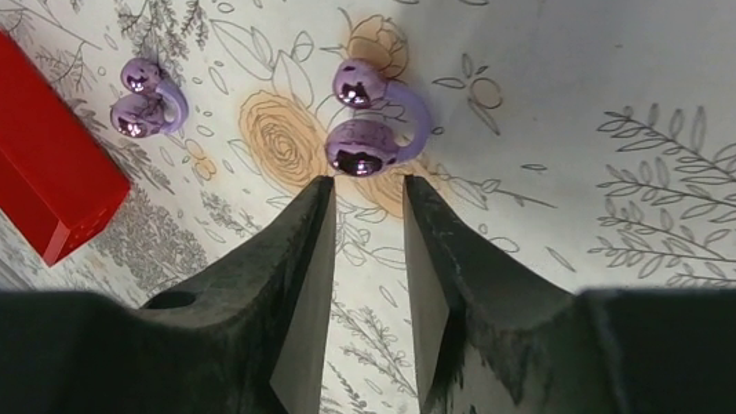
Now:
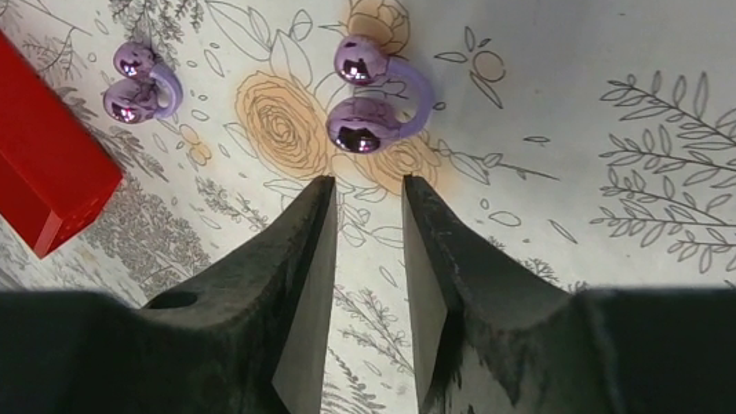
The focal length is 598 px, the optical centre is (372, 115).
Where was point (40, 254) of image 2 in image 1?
[50, 260]
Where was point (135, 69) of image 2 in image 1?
[142, 85]
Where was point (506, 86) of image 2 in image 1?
[503, 113]
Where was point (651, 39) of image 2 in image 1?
[647, 71]
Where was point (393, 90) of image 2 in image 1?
[392, 113]
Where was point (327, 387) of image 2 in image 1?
[328, 400]
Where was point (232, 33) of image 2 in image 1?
[235, 52]
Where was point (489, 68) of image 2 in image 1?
[487, 95]
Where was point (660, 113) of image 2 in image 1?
[658, 146]
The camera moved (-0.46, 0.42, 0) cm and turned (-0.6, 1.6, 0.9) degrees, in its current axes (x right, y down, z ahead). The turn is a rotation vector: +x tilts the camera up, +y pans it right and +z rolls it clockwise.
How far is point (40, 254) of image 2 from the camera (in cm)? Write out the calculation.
Match in image 1: (50, 260)
Lens distortion: small
Without the rotation = (50, 260) rotated by (0.6, -1.6, -0.9) degrees = (31, 261)
Shift in x = 31 - 40 = -9 px, too small to triangulate
Estimated depth ≈ 28.3 cm
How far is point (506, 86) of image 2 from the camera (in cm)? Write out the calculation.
Match in image 1: (503, 113)
Lens distortion: small
Without the rotation = (503, 113) rotated by (0.6, -1.6, -0.9) degrees = (486, 105)
Shift in x = 486 - 506 = -20 px
Pixels from centre = 486 - 372 = 114 px
Depth = (focal length · move right - pixels from centre · move ahead) / shift = (598 · (-0.46) - 114 · 0) / (-20) = (-275.08 - 0) / (-20) = -275.08 / (-20) = 13.8 cm
